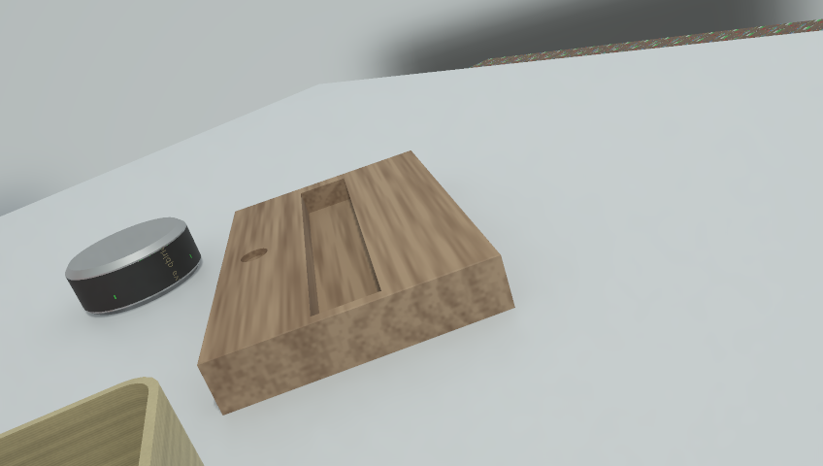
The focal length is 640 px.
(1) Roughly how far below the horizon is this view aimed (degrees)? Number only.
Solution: 22
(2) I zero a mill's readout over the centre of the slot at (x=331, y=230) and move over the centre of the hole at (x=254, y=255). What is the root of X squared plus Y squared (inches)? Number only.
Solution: 1.8
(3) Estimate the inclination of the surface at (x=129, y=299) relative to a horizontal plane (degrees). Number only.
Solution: 89
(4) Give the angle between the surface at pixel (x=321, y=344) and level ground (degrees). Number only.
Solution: 90
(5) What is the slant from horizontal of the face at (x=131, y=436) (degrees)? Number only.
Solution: 90
